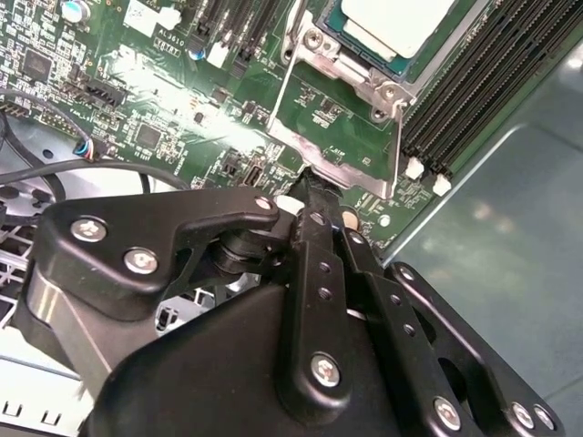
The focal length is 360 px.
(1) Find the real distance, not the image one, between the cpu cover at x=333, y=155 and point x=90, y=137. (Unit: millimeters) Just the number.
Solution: 132
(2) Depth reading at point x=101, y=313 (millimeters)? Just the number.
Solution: 67
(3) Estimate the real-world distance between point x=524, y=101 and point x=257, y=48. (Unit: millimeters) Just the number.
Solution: 142
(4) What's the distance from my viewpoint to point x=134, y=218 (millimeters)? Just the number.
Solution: 79
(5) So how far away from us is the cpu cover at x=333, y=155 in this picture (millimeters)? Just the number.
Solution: 204
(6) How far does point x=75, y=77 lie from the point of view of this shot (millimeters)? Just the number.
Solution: 175
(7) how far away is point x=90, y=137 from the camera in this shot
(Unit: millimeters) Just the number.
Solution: 192
